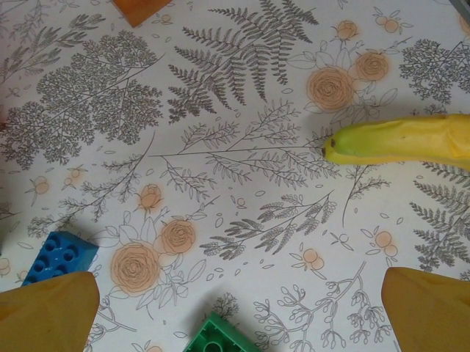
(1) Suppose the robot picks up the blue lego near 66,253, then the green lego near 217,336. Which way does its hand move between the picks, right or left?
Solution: Right
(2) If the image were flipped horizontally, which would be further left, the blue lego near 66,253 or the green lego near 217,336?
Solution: The green lego
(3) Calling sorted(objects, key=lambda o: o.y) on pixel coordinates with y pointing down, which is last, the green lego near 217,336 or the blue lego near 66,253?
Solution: The green lego
